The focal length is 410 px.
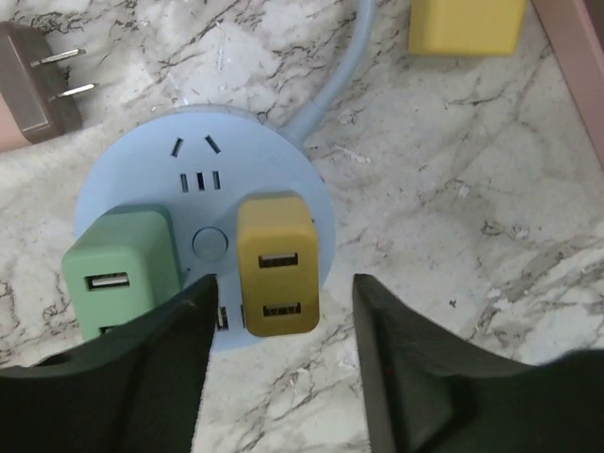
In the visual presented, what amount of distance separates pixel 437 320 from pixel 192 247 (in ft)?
0.482

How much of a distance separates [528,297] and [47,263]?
26.0 centimetres

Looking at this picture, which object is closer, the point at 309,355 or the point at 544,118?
the point at 544,118

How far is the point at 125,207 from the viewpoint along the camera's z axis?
6.26 inches

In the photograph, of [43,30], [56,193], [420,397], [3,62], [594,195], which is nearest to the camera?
[420,397]

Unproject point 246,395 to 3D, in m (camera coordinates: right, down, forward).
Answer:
(-0.032, 0.098, 0.236)

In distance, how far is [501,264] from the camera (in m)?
0.228

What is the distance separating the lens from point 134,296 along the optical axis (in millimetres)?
126

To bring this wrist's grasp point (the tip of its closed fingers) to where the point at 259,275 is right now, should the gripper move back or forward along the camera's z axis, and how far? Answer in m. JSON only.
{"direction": "back", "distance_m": 0.018}

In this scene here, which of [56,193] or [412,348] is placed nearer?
[412,348]

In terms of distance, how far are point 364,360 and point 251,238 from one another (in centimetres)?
5.1

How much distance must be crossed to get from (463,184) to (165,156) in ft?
0.475

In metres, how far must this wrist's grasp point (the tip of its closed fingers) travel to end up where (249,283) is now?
0.021

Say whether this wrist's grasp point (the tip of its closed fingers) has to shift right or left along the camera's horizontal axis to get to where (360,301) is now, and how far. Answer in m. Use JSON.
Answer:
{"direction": "right", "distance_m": 0.025}

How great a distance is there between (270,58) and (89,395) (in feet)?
0.509

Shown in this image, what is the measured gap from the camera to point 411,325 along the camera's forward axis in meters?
0.094

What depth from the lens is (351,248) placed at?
0.699 ft

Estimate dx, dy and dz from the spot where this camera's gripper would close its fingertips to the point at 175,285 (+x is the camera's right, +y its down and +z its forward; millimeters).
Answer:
(-42, 2, 5)

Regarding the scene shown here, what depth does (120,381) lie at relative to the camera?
0.067 metres

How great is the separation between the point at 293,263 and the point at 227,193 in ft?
0.165

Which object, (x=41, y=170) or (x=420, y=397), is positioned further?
(x=41, y=170)

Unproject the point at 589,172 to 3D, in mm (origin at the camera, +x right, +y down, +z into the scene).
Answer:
(153, -29, 215)

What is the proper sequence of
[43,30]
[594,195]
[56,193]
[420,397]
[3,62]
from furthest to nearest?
[594,195]
[56,193]
[43,30]
[3,62]
[420,397]

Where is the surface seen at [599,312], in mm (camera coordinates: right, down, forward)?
(185, 54, 249)

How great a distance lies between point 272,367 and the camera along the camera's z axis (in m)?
0.232

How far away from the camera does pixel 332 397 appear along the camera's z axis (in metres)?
0.245

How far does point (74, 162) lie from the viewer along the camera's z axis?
7.16 inches
